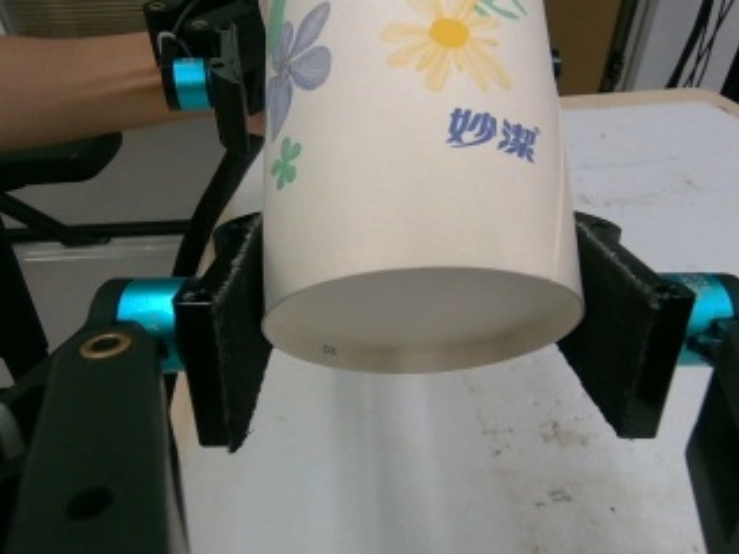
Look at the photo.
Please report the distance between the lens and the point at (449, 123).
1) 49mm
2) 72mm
2
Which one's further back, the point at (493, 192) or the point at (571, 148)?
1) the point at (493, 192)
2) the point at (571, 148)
2
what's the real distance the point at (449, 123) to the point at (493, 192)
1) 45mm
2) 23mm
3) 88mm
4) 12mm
4
